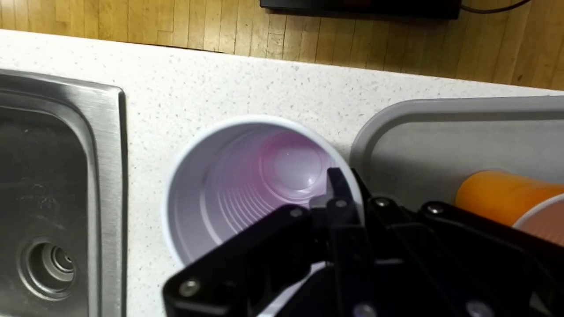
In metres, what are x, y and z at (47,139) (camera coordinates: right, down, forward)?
(-0.347, -0.028, 0.475)

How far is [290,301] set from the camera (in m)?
0.085

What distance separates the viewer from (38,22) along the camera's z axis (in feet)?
4.046

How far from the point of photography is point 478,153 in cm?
29.3

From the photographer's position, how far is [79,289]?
0.531 metres

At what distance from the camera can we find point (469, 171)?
0.970ft

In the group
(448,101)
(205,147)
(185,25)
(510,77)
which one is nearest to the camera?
(205,147)

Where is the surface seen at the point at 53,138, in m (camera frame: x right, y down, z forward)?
(-0.335, -0.030, 0.471)

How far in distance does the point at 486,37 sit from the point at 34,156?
122.0 cm

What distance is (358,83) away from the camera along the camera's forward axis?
292 millimetres

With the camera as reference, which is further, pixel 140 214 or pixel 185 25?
pixel 185 25

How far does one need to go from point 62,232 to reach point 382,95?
518mm

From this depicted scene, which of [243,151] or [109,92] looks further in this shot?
[109,92]

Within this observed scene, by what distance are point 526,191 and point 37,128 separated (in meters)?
0.584

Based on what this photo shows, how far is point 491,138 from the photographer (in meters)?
0.291

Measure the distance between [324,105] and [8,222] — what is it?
54.9 centimetres

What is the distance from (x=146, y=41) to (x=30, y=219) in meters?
0.870

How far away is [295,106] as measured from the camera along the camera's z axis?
0.991 feet

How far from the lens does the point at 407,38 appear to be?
1.063 meters

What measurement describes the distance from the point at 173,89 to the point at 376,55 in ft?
3.029

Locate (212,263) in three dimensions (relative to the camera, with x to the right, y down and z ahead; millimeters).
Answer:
(-21, 31, 96)

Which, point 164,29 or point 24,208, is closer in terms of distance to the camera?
point 24,208

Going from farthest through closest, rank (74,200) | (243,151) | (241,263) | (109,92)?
(74,200)
(109,92)
(243,151)
(241,263)
